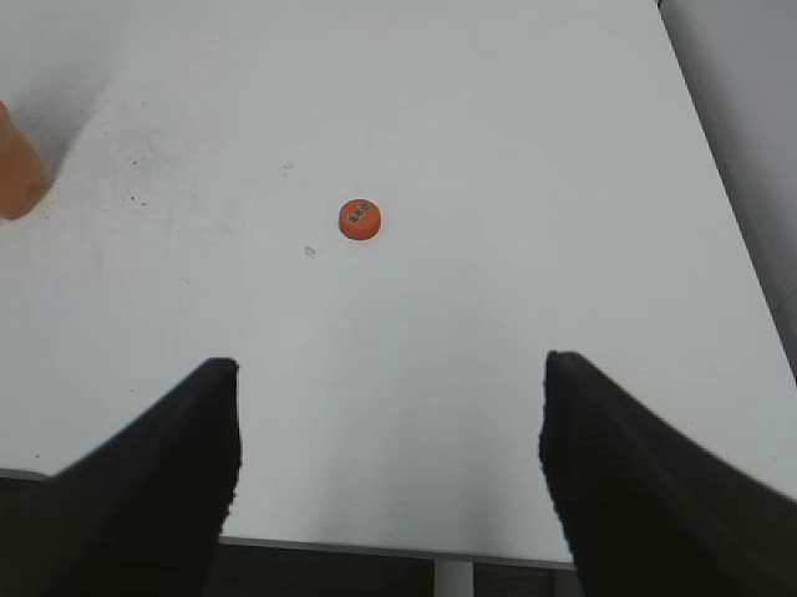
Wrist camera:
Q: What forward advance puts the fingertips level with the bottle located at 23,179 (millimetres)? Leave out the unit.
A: 296
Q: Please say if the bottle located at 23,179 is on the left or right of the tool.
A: left
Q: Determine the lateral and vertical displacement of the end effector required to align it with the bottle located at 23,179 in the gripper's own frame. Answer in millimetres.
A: 236 left, 35 down
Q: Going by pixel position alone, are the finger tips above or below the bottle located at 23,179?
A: below
